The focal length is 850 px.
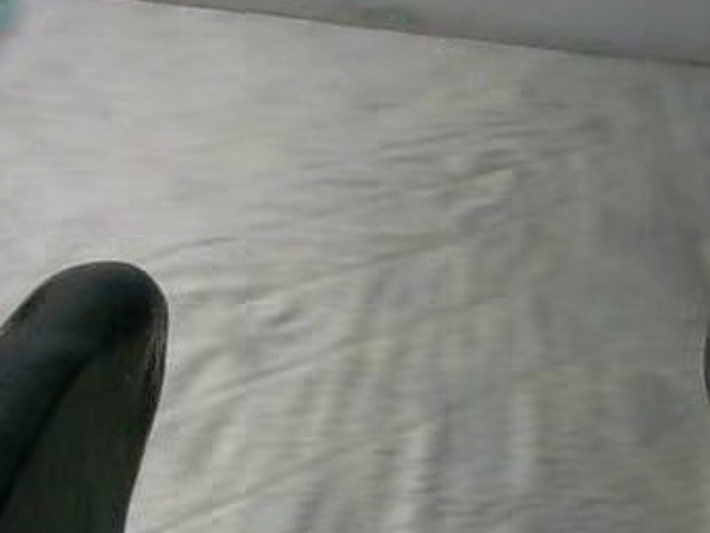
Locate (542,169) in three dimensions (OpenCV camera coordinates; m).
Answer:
(0.211, -0.108, 0.943)

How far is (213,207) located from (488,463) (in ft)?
1.313

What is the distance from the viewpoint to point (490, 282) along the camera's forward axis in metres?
0.754

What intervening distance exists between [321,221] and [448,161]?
19.8 centimetres

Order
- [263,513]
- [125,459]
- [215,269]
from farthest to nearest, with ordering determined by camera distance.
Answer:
[215,269] → [263,513] → [125,459]

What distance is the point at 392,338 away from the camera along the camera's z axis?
0.679m

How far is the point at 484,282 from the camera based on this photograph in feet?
2.470

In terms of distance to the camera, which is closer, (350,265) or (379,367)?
(379,367)

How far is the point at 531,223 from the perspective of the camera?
84.2 cm

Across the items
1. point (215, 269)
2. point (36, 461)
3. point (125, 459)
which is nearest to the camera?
point (36, 461)

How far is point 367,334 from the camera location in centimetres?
68.2

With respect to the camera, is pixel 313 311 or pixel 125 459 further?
pixel 313 311

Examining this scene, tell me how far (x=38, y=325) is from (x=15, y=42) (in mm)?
1240

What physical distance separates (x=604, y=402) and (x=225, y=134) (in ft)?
1.780

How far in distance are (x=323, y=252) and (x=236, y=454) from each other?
10.20 inches

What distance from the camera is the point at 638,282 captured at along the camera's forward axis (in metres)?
0.767

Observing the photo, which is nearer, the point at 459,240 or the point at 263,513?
the point at 263,513

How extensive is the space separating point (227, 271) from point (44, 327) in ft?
2.188

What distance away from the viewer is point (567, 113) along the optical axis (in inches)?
42.29

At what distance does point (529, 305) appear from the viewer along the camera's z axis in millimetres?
729

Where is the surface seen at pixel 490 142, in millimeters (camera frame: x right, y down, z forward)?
(160, -146, 993)

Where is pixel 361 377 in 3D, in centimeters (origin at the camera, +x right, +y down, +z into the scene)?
(0.5, 8.4, 63.6)

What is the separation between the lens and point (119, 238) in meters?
0.782
